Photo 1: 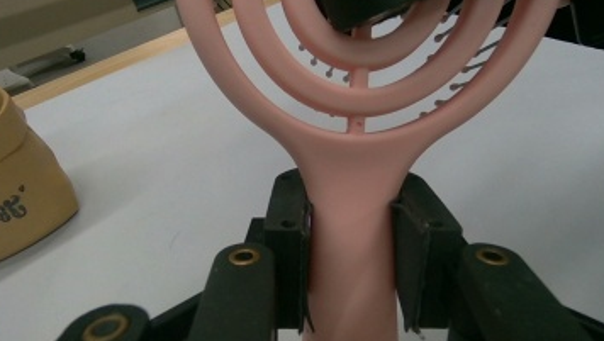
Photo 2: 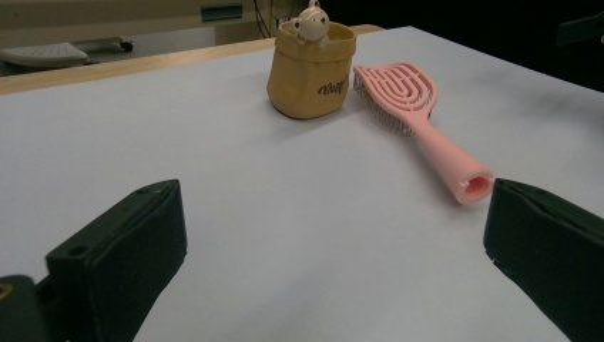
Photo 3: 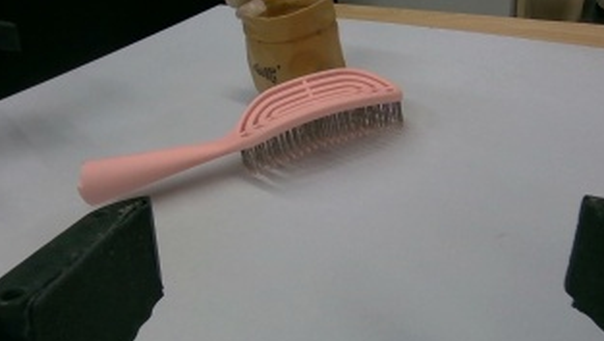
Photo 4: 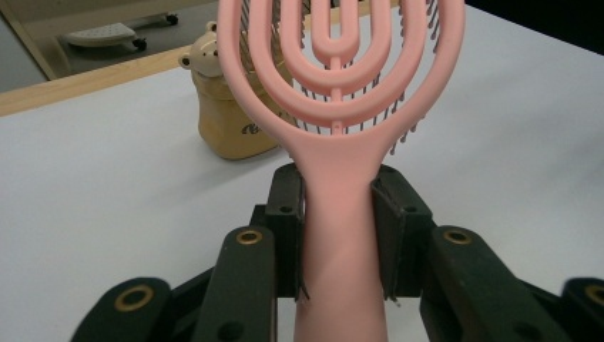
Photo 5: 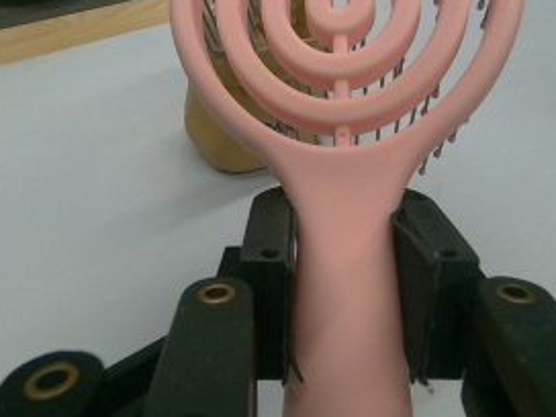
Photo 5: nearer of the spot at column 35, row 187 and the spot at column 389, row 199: The spot at column 389, row 199.
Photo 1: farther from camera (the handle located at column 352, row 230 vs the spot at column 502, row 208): The spot at column 502, row 208.
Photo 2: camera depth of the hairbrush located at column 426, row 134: 27.0 cm.
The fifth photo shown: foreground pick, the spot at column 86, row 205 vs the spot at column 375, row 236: The spot at column 375, row 236.
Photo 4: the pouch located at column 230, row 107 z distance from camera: 22.0 cm.
